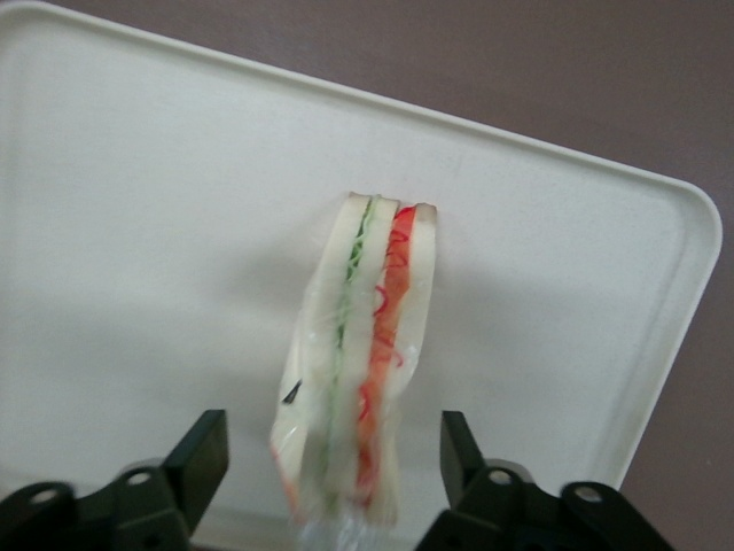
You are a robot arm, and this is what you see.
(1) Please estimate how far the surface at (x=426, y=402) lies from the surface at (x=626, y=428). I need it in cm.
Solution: 12.6 cm
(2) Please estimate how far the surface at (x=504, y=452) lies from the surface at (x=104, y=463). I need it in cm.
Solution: 23.4 cm
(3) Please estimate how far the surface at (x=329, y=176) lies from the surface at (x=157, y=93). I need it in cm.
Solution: 9.1 cm
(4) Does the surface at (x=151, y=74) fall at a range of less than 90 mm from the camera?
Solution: nope
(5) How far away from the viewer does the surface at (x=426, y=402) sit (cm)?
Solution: 25.7 cm
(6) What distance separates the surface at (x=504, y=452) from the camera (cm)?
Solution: 26.8 cm
